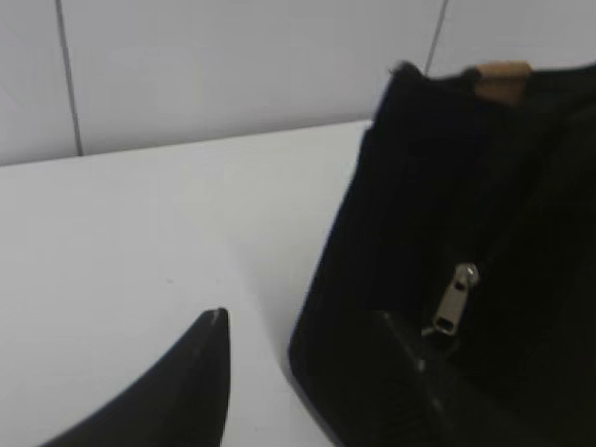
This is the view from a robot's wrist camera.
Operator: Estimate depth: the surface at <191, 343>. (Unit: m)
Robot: 0.100 metres
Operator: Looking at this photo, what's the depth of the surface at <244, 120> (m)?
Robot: 0.553 metres
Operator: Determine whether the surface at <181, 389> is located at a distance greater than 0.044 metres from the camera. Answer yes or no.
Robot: Yes
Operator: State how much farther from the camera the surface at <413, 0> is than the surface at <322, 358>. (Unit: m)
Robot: 0.277 metres
